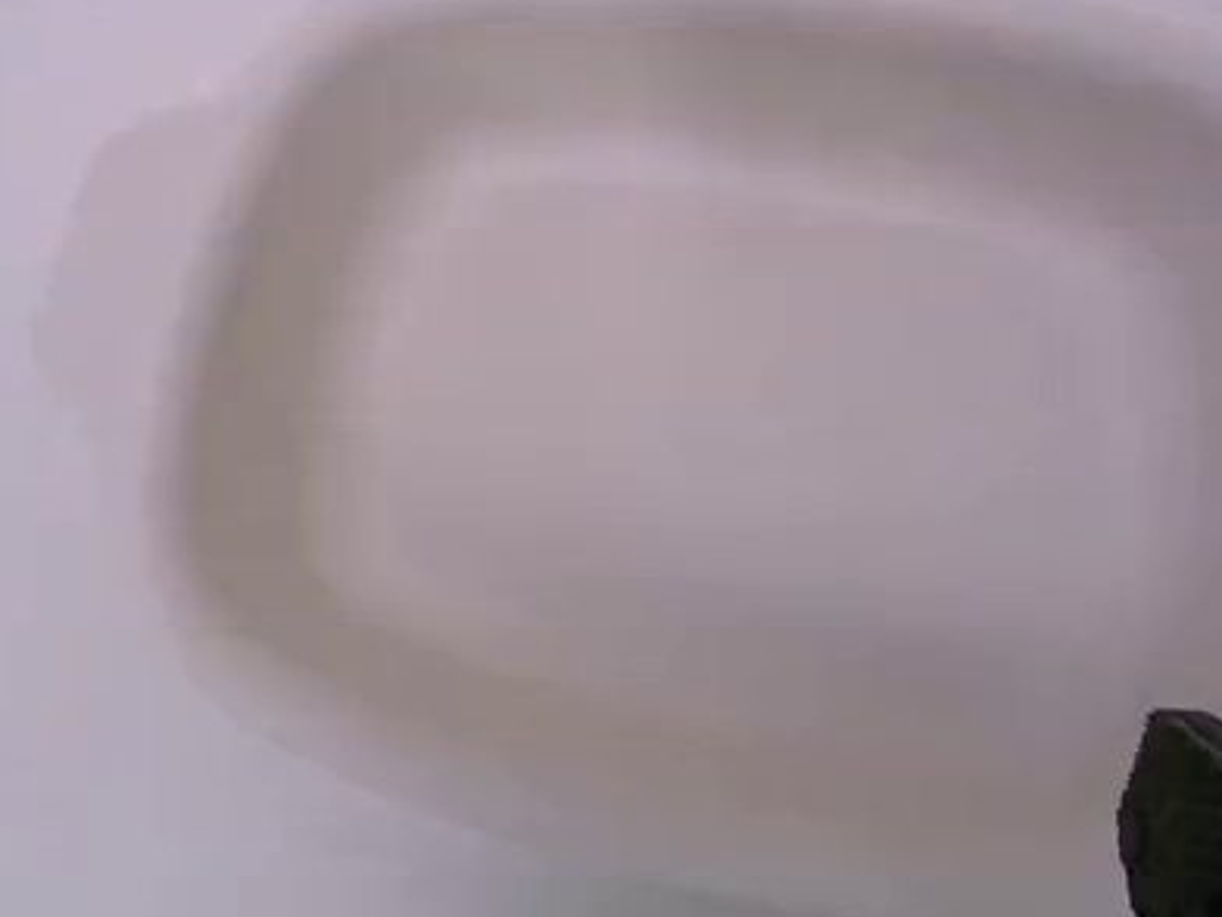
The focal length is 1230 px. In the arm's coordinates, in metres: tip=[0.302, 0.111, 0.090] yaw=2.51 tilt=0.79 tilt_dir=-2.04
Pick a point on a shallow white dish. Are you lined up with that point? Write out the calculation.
Shallow white dish: at (746, 413)
Going straight down, the gripper lands at: (656, 771)
Offset right in the picture ≈ 0.018 m
Offset up in the picture ≈ 0.062 m
Picture right, in the arm's axes = (cos(yaw), sin(yaw)) = (cos(2.51), sin(2.51)) = (-0.807, 0.590)
Picture up, in the arm's axes = (-sin(yaw), cos(yaw)) = (-0.590, -0.807)
Move = offset right × picture right + offset up × picture up = 0.018 × (-0.807, 0.590) + 0.062 × (-0.590, -0.807) = (-0.051, -0.039) m
Target = tip + move = (0.302, 0.111) + (-0.051, -0.039) = (0.251, 0.072) m
Distance to move = √((-0.051)² + (-0.039)²) = 0.064 m
Lined up (within 0.02 m)? 0.064 ≥ 0.02, so no
